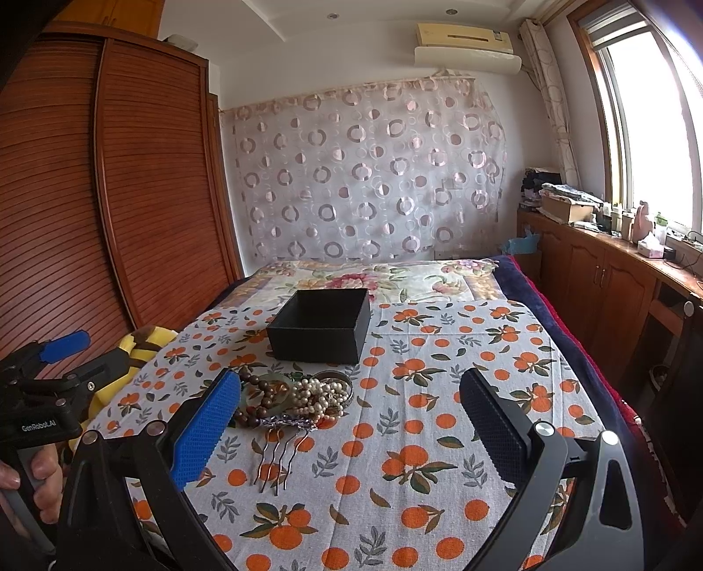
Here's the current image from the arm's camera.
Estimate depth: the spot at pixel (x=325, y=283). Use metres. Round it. about 1.36 metres
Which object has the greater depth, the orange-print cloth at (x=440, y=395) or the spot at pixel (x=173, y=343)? the spot at pixel (x=173, y=343)
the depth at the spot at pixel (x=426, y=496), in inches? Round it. about 7 inches
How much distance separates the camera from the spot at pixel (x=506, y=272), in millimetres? about 1197 millimetres
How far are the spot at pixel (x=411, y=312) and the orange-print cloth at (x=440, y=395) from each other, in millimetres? about 200 millimetres
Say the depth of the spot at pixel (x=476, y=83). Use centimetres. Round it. about 149 centimetres
